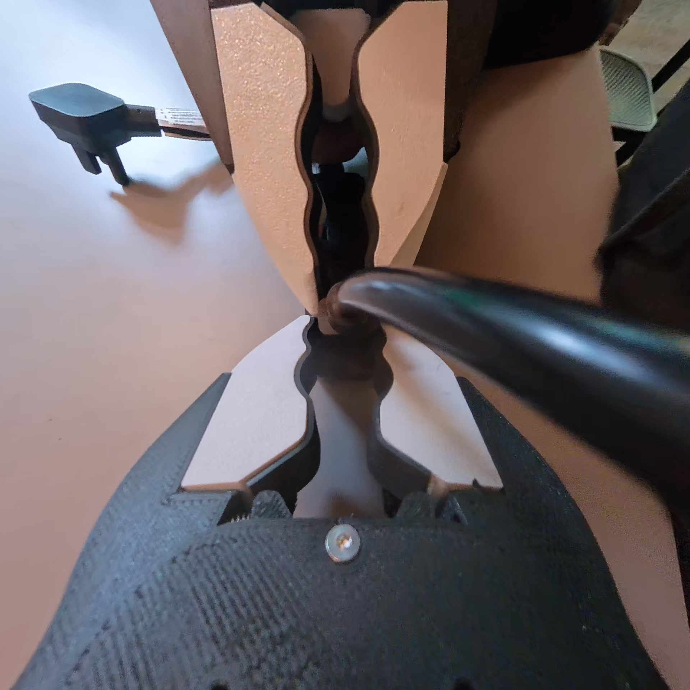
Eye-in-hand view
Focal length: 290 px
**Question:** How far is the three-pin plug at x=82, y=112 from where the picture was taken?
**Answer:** 146 mm

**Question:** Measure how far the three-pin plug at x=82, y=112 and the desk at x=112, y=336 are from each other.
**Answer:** 114 mm

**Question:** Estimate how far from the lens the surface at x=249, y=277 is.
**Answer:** 177 mm

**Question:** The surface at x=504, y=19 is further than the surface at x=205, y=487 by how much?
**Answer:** 144 mm

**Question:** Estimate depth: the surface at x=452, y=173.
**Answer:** 199 mm

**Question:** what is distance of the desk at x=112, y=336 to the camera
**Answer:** 165 mm

